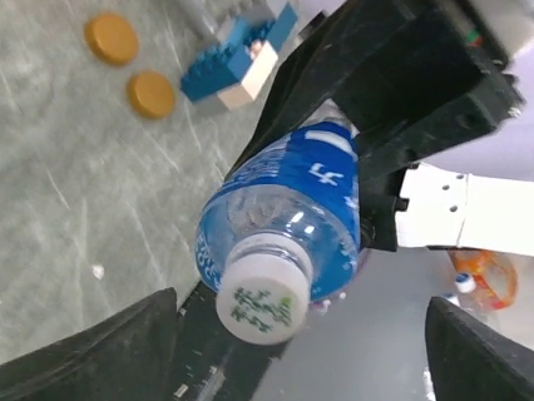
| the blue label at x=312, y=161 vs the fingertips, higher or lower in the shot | higher |
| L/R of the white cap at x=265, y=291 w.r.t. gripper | left |
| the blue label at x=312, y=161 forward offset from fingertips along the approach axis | 0.07 m |
